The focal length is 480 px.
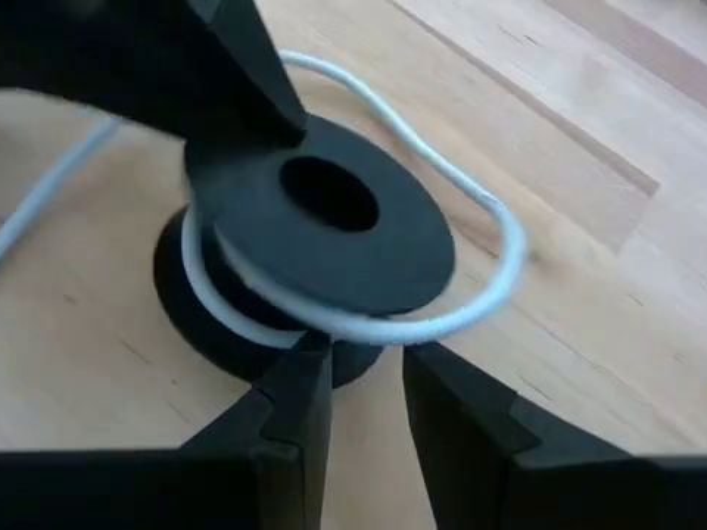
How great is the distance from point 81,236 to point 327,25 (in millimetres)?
130

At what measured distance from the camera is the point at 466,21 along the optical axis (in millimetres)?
216

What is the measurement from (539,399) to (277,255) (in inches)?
3.85

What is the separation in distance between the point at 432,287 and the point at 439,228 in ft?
0.06

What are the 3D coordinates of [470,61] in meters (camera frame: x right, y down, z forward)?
(0.049, -0.087, 0.205)

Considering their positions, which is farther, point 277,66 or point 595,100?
point 595,100

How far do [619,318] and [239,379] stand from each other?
4.97 inches

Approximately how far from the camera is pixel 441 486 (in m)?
0.08

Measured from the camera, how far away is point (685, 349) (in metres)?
0.17

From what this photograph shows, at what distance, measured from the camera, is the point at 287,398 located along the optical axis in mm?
70

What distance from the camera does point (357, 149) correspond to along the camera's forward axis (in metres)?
0.12

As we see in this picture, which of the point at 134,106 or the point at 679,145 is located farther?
the point at 679,145

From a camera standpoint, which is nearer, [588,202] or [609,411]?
[609,411]

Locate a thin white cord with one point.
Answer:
(449,318)

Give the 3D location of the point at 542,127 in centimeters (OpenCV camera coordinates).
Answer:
(7.6, -5.5, 19.7)

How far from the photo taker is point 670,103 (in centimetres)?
21.8

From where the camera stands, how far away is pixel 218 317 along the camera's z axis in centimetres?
11.2

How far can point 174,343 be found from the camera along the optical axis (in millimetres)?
132
